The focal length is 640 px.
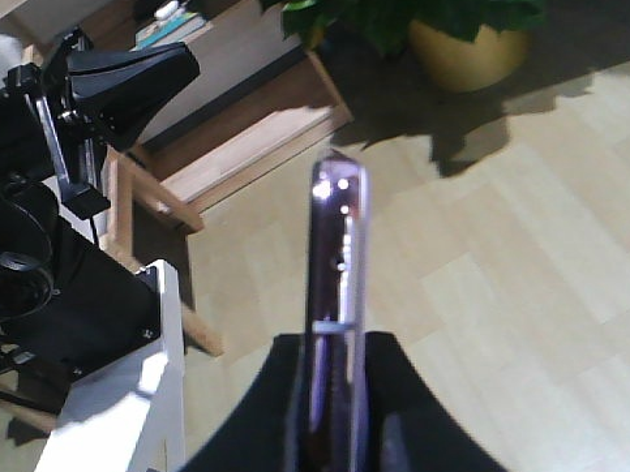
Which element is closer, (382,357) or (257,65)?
(382,357)

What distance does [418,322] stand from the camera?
1.375m

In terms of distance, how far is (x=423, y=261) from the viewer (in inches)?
57.54

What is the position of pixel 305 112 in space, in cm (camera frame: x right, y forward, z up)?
(-2.5, 187.7, 36.1)

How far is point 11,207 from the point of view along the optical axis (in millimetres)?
435

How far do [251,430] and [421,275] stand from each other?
4.535 ft

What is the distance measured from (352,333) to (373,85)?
6.221 ft

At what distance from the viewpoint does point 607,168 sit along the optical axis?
1380 millimetres

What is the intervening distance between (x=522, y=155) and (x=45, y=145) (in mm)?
1289

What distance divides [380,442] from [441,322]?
4.277 feet

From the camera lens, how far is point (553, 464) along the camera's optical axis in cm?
109.6

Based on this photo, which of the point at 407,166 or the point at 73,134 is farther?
the point at 407,166

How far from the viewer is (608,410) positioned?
110.7 centimetres

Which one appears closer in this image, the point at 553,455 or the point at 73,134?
the point at 73,134

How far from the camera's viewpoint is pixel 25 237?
0.447 metres

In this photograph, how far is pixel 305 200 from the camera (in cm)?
178.8

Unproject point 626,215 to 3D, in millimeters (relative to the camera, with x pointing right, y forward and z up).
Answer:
(635, 1297, 41)

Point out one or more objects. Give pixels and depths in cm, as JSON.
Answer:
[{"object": "phone", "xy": [337, 254], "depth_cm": 9.6}]
